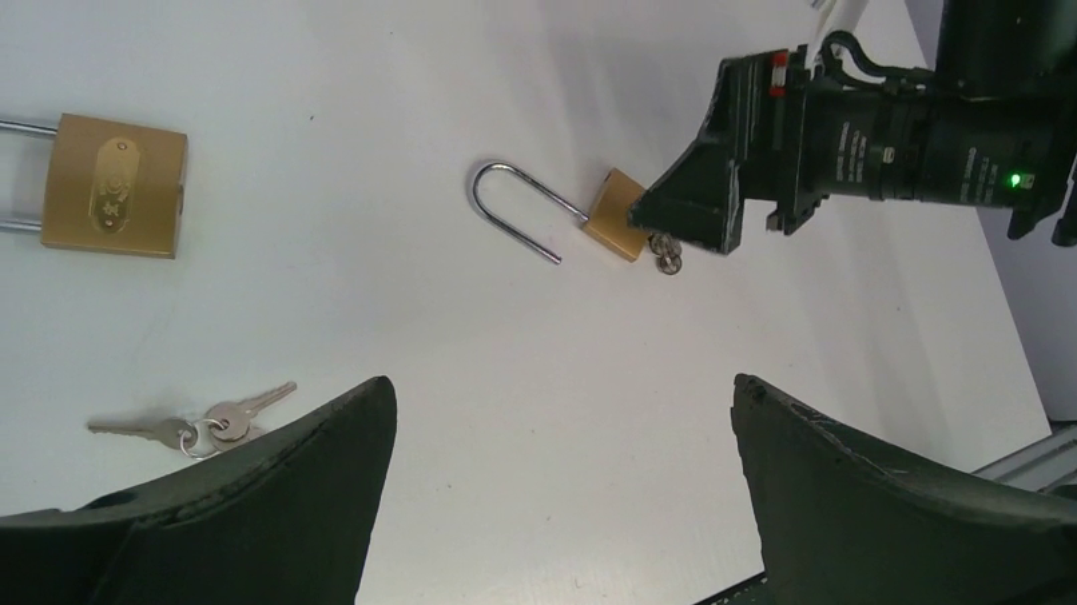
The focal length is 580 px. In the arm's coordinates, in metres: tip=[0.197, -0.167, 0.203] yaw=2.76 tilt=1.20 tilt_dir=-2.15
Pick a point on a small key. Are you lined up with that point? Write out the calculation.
Small key: at (163, 430)
Spot straight below the gripper: (405, 441)
Offset right in the image: about -0.114 m
Offset up in the image: about 0.003 m
Image right, in the arm's axes = (cos(yaw), sin(yaw)) = (cos(2.76), sin(2.76)) = (-0.928, 0.372)
Image up, in the arm's axes = (-sin(yaw), cos(yaw)) = (-0.372, -0.928)
Move = offset right * image right + offset up * image up = -0.114 * (-0.928, 0.372) + 0.003 * (-0.372, -0.928) = (0.105, -0.045) m
Goal = tip + move = (0.197, -0.167) + (0.105, -0.045) = (0.302, -0.212) m
Length of the move = sqrt(0.105^2 + (-0.045)^2) = 0.114 m
Lined up (within 0.02 m)? 0.114 >= 0.02, so no
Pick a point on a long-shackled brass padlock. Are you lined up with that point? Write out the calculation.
Long-shackled brass padlock: at (115, 170)
Spot straight below the gripper: (405, 441)
Offset right in the image: about -0.150 m
Offset up in the image: about 0.123 m
Image right, in the arm's axes = (cos(yaw), sin(yaw)) = (cos(2.76), sin(2.76)) = (-0.928, 0.372)
Image up, in the arm's axes = (-sin(yaw), cos(yaw)) = (-0.372, -0.928)
Move = offset right * image right + offset up * image up = -0.150 * (-0.928, 0.372) + 0.123 * (-0.372, -0.928) = (0.093, -0.170) m
Goal = tip + move = (0.197, -0.167) + (0.093, -0.170) = (0.290, -0.337) m
Length of the move = sqrt(0.093^2 + (-0.170)^2) = 0.194 m
Lined up (within 0.02 m)? 0.194 >= 0.02, so no
